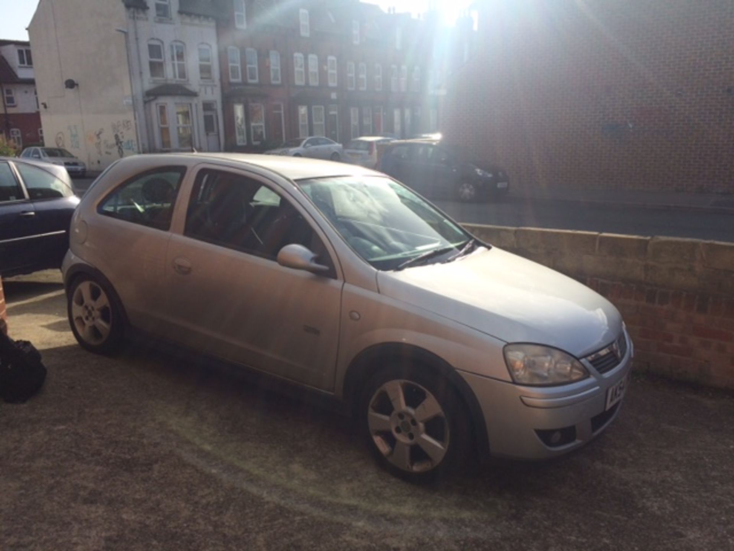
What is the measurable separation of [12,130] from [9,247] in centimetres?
4522

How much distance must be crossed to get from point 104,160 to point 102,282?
1283 inches

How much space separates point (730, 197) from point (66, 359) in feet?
55.1

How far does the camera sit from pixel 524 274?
13.1 ft

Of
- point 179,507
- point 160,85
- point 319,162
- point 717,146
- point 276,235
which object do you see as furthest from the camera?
point 160,85

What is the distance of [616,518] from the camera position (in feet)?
10.3

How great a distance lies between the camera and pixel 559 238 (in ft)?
18.2

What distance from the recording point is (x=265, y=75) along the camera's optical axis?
38.8 metres

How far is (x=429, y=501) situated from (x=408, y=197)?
2.31 m

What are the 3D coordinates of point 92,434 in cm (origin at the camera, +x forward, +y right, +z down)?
(385, -171, 99)

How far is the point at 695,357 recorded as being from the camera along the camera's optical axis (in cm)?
480

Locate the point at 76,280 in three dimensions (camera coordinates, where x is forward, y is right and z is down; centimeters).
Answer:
(511, -240, 4)

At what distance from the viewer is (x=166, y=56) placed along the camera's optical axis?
1313 inches

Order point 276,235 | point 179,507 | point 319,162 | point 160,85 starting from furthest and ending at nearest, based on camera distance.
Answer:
point 160,85
point 319,162
point 276,235
point 179,507

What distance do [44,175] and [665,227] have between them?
451 inches

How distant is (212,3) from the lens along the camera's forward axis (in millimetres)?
35688

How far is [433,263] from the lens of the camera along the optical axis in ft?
12.6

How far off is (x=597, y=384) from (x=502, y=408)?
0.56 m

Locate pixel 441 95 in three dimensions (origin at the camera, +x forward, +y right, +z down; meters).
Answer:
(23.31, 2.82, -6.77)

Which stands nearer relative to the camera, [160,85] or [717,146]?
[717,146]

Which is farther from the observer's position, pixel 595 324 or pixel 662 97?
pixel 662 97

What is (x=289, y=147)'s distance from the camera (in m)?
31.1

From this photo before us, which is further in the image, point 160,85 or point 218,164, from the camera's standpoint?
point 160,85
